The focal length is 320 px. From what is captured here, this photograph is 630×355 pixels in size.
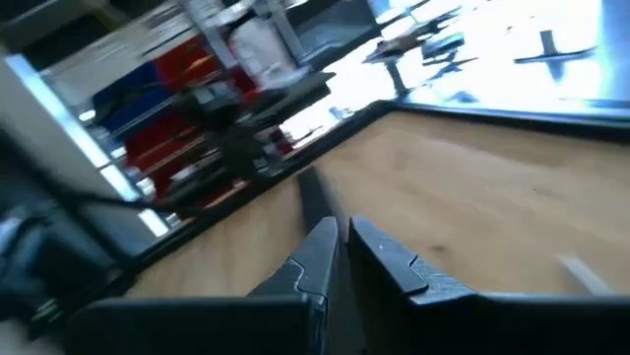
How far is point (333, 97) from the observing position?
1.084 metres

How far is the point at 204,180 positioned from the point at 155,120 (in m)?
1.760

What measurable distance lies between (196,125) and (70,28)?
104.49 inches

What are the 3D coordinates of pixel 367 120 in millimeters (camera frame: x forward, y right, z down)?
(797, 130, -144)

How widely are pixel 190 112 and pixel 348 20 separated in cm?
307.4

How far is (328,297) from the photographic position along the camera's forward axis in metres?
0.060

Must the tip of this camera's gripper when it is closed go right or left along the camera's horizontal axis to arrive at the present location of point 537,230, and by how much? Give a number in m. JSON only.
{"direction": "right", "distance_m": 0.189}

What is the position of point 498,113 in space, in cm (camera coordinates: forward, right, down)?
(45.5, 26.3, -9.3)

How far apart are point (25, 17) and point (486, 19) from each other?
358.9cm

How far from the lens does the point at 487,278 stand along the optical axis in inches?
10.63

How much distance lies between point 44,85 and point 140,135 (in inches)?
29.04

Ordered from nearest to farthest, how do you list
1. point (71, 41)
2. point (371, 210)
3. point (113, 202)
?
point (371, 210)
point (113, 202)
point (71, 41)

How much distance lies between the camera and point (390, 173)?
511 millimetres

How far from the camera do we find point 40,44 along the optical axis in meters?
2.385

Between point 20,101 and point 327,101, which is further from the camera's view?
point 20,101

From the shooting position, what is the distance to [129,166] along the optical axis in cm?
257.1

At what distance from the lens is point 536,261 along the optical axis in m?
0.260

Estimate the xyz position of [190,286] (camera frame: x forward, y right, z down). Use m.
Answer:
(0.540, -0.213, 0.183)

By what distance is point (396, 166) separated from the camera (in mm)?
521

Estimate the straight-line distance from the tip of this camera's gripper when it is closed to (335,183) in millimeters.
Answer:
479

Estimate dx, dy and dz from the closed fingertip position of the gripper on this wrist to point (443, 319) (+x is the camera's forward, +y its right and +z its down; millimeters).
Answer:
(-64, 8, 2)

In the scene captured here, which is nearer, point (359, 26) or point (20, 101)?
point (20, 101)

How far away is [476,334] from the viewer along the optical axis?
0.038 m

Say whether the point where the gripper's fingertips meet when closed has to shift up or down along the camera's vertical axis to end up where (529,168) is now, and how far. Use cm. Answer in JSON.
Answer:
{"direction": "up", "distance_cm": 3.0}

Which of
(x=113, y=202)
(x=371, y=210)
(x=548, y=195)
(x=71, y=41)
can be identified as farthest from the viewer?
(x=71, y=41)

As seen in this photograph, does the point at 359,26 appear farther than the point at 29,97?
Yes

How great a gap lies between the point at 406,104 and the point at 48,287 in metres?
0.941
